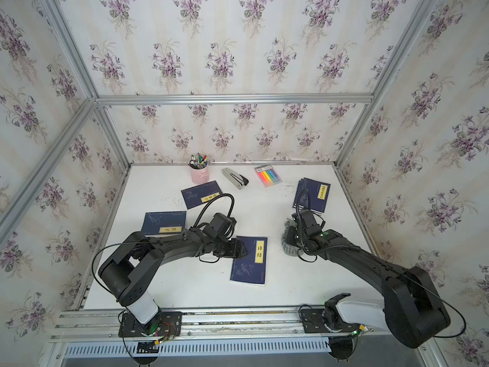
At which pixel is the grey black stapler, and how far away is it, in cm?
(238, 183), 111.9 cm
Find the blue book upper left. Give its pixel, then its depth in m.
(195, 196), 1.086 m
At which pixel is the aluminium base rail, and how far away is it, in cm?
(285, 322), 76.4 cm
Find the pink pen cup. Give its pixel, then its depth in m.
(200, 177), 1.081 m
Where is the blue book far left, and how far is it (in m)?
(157, 223), 0.984 m
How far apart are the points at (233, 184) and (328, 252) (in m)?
0.63
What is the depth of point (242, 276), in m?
0.84
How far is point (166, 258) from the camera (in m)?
0.53
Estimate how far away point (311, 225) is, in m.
0.69
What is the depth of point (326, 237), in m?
0.63
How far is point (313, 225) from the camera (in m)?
0.69
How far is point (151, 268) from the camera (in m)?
0.46
